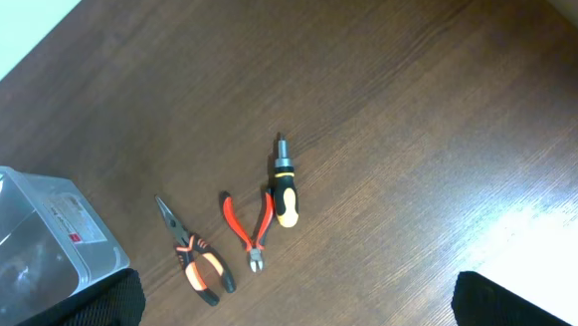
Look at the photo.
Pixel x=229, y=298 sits 429 millimeters from the camera.
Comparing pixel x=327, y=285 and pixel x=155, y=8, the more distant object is pixel x=155, y=8.
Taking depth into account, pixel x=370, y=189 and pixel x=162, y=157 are 291 millimeters apart.
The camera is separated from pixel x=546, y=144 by 385 millimeters.
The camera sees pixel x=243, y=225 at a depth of 435 millimeters.
